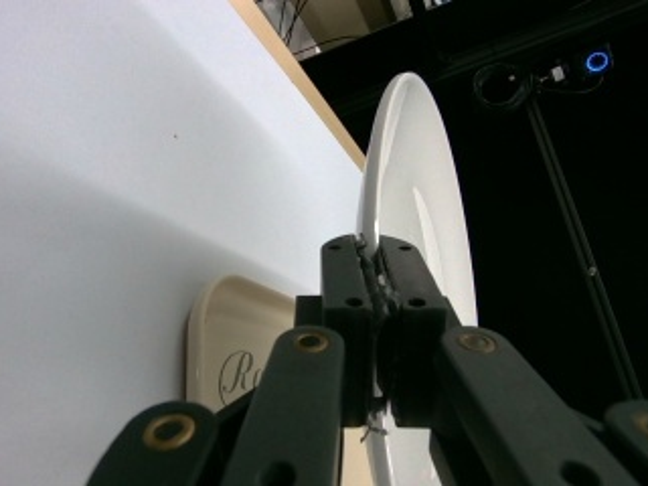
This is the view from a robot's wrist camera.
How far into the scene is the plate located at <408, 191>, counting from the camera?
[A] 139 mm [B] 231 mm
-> B
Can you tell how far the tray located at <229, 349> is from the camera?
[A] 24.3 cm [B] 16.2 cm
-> A
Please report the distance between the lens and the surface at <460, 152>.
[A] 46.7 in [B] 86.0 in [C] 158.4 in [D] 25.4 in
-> A
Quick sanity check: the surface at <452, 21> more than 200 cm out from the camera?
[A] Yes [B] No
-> B
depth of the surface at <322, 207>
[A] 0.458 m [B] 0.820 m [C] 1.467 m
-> A
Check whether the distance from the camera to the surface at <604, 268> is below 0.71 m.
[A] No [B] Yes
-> A
